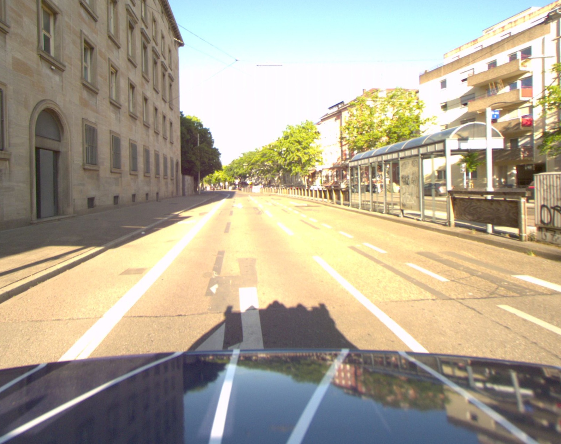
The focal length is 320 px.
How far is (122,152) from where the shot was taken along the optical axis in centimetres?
1903

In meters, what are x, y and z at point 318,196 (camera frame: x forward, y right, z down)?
(25.50, 2.74, -2.00)

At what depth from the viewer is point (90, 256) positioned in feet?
23.5

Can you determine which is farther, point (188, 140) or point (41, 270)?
point (188, 140)

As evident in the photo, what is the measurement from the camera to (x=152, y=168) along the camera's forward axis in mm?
25935

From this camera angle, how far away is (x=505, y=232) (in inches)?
322

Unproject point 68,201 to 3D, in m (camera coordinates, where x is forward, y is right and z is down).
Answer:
(12.78, -9.26, -0.86)

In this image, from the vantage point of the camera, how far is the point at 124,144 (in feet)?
63.7

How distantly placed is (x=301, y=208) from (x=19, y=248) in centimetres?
1520

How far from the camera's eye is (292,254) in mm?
7871

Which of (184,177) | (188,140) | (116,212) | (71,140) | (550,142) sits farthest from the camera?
(188,140)

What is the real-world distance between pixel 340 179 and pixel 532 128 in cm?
3072

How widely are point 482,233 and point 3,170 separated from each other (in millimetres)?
14373

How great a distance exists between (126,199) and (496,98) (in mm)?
35981

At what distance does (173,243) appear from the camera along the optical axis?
9351 mm

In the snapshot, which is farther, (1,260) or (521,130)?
(521,130)

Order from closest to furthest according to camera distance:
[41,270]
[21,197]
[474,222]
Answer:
[41,270]
[474,222]
[21,197]

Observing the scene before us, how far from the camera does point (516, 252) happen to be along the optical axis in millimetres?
7494

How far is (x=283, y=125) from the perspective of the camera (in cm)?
6650

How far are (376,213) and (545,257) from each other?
890 centimetres

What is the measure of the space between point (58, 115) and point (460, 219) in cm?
1476

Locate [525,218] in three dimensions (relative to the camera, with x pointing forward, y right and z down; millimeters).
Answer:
(7530, 5003, -117)

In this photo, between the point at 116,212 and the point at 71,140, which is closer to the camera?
the point at 71,140
